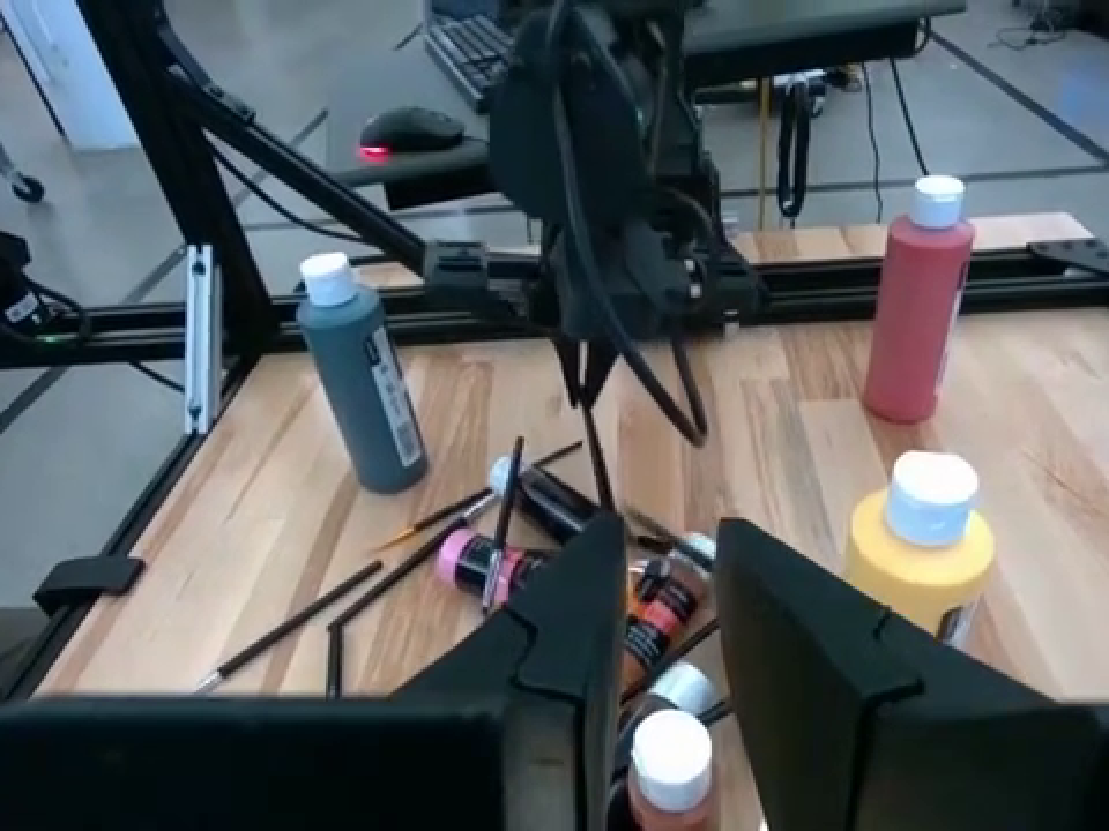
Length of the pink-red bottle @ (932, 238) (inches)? Around 6.5 in, longest side.
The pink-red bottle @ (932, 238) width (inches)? Something like 1.9 in.
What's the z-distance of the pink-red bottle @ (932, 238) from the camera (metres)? About 0.443 m from the camera.
